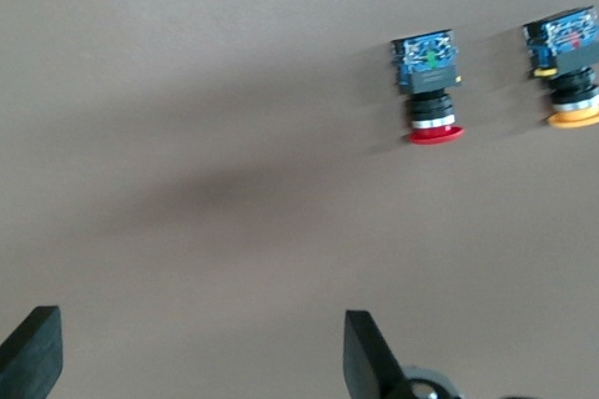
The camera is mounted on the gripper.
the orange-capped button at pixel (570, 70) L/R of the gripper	right
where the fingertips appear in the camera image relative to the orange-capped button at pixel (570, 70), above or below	below
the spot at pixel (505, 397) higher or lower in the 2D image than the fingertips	lower
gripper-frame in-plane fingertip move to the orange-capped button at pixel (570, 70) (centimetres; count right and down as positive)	[24.2, -9.2]
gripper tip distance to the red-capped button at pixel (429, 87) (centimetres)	24.3
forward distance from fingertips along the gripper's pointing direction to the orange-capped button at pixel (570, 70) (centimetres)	17.7
